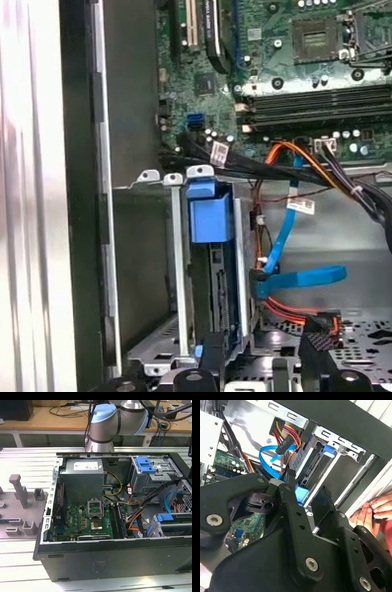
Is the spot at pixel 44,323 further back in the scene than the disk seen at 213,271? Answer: yes
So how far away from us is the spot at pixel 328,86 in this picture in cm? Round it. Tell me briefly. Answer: Around 36 cm.
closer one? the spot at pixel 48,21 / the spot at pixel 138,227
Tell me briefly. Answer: Looks like the spot at pixel 138,227.
